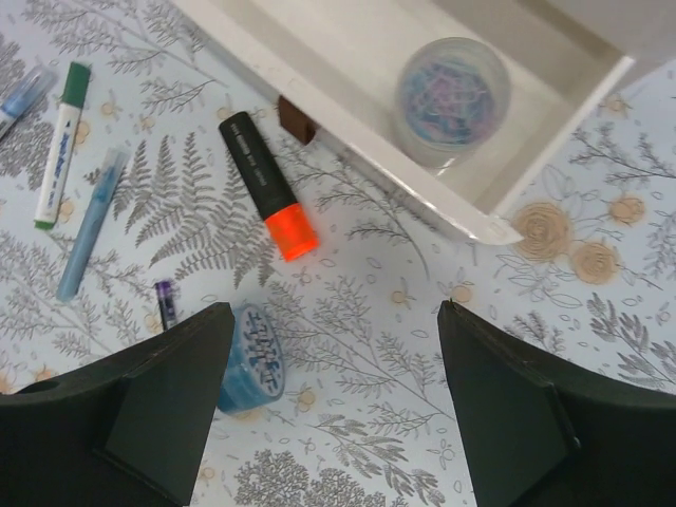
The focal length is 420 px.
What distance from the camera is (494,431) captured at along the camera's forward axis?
0.315 feet

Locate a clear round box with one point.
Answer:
(452, 93)

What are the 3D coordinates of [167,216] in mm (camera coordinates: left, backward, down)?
(124, -300, -31)

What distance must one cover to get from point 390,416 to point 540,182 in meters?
0.19

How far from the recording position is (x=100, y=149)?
30.2 cm

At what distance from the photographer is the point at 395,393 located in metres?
0.29

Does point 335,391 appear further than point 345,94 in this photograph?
Yes

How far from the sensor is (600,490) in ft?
0.20

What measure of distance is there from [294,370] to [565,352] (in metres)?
0.19

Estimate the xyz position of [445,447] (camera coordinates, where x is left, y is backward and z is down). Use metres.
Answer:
(-0.075, -0.288, 0.132)

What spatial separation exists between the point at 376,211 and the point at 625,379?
0.656 ft

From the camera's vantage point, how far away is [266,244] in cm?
29.3

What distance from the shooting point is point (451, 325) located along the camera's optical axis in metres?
0.13

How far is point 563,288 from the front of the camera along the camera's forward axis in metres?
0.27

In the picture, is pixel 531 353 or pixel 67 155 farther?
pixel 67 155

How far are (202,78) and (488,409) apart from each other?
0.28 metres

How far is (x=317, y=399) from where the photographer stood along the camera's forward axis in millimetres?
296
